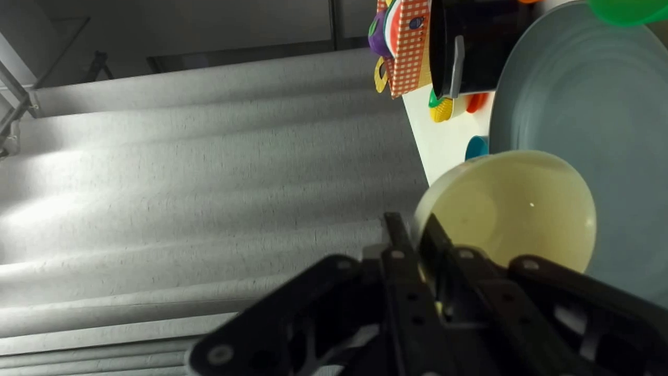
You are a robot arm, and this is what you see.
Q1. Which lies at the greater depth: the spot at column 142, row 297 or the bowl located at column 522, row 204? Answer in a sentence.
A1. The spot at column 142, row 297, it's more distant.

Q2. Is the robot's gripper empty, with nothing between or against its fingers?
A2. No, the gripper is at the rim of a cream-coloured bowl.

Q3. Find the depth of the spot at column 597, row 130. I need it in mm. Tell me briefly.
A3. About 301 millimeters.

Q4. Range to the spot at column 281, row 46 in mm? Tell me briefly.
A4. Somewhere near 2765 millimeters.

Q5. what depth is the spot at column 179, row 210 at
I need it in mm. Tell me briefly.
A5. 1275 millimeters.

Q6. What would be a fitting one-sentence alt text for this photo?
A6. A black gripper holds a cream bowl beside a large grey dish and some colourful items, with a rippled grey surface to the left.

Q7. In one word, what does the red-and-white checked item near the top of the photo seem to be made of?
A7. Fabric

